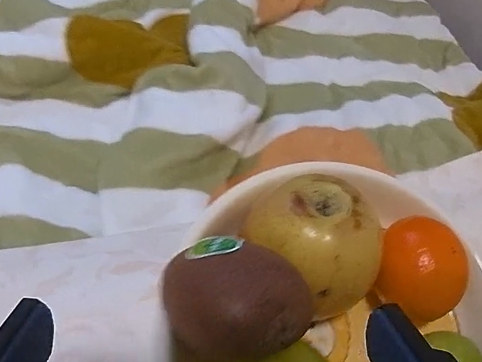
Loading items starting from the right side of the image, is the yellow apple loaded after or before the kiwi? Before
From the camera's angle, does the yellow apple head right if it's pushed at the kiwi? No
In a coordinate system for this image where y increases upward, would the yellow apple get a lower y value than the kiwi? No
